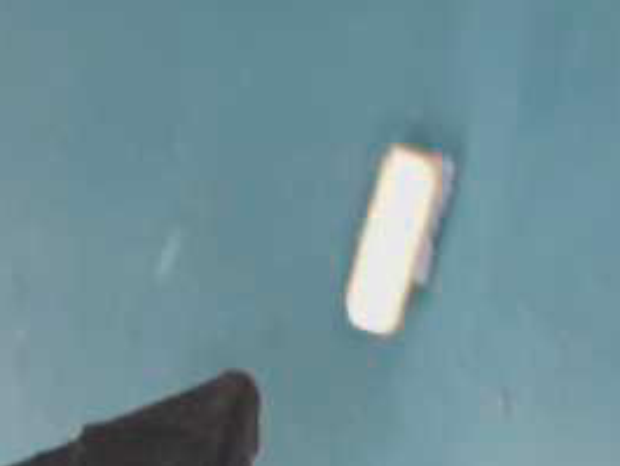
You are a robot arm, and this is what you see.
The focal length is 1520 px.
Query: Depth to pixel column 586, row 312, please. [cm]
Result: It's 21.8 centimetres away.
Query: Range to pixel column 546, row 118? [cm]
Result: Approximately 21.3 centimetres.
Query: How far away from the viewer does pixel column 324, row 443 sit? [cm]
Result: Roughly 22.0 centimetres from the viewpoint.
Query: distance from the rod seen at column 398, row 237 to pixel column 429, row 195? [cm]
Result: Looks like 0.7 centimetres.
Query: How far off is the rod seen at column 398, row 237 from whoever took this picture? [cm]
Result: It's about 20.8 centimetres away.
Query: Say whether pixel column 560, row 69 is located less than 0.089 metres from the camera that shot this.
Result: no
